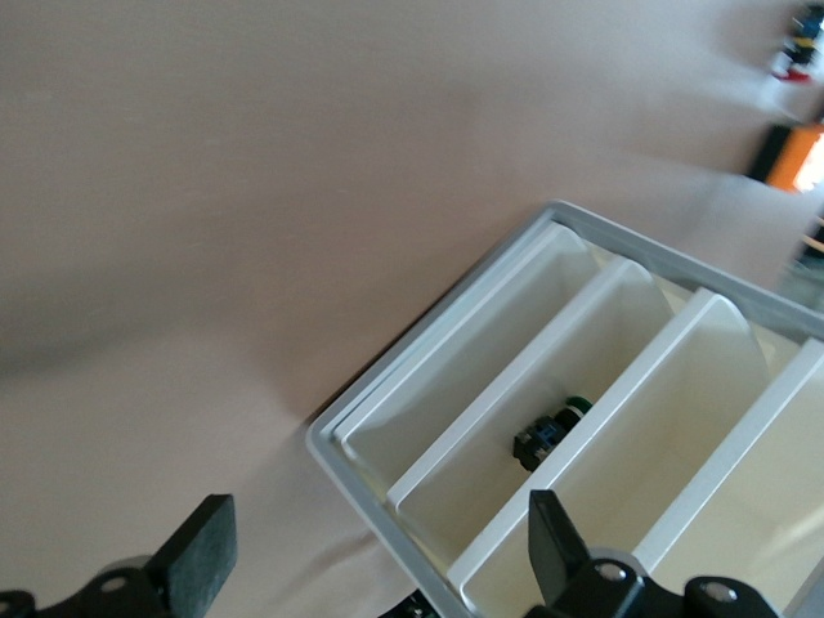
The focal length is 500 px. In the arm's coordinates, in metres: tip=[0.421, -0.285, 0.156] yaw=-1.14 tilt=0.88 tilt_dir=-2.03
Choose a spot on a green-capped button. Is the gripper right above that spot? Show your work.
Green-capped button: at (547, 431)
Where the gripper would land: (205, 272)
Offset right in the image ≈ 0.203 m
Offset up in the image ≈ -0.214 m
Image right, in the arm's axes = (cos(yaw), sin(yaw)) = (cos(-1.14), sin(-1.14)) = (0.418, -0.909)
Image up, in the arm's axes = (-sin(yaw), cos(yaw)) = (0.909, 0.418)
Move = offset right × image right + offset up × image up = 0.203 × (0.418, -0.909) + (-0.214) × (0.909, 0.418) = (-0.110, -0.274) m
Target = tip + move = (0.421, -0.285) + (-0.110, -0.274) = (0.311, -0.559) m
Distance to move = √((-0.110)² + (-0.274)²) = 0.295 m
Lined up (within 0.02 m)? 0.295 ≥ 0.02, so no
